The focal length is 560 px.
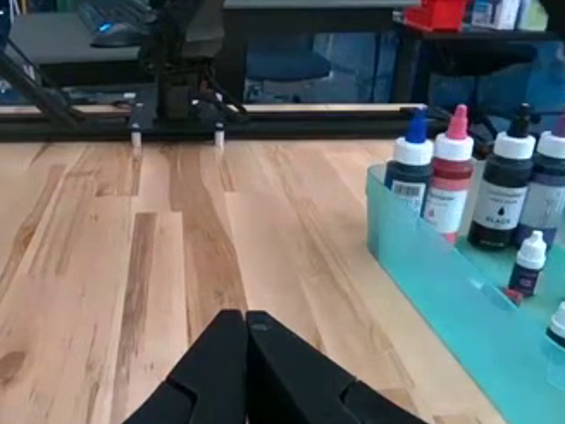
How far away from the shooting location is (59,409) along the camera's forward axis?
0.946 ft

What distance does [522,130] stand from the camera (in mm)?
471

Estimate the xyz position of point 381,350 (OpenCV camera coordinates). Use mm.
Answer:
(61, 89, 367)

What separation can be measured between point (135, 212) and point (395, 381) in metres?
0.30

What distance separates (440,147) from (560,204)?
0.12 m

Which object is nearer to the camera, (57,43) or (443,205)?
(443,205)

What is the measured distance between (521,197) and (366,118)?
37.2 centimetres

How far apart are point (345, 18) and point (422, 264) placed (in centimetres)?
68.3

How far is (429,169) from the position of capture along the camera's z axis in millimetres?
450

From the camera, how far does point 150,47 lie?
658 millimetres

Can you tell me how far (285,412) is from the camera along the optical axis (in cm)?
7.3

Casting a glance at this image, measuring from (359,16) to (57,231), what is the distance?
27.41 inches

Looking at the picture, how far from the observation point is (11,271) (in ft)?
1.35

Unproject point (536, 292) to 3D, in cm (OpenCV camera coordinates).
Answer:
(18.6, 6.1, 44.9)

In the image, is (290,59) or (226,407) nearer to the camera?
(226,407)

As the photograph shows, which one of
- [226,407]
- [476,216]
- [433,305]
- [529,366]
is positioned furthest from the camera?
[476,216]

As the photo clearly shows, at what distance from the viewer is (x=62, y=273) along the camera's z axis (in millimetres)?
417

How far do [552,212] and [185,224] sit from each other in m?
0.30

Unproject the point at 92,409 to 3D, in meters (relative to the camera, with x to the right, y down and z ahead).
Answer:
(-0.104, 0.109, 0.291)

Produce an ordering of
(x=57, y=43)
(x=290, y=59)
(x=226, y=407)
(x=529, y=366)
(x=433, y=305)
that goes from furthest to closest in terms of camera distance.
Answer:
1. (x=290, y=59)
2. (x=57, y=43)
3. (x=433, y=305)
4. (x=529, y=366)
5. (x=226, y=407)

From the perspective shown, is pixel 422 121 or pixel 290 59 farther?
pixel 290 59

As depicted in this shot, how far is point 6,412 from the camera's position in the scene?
28.1 centimetres

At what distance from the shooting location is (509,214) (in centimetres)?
48.6
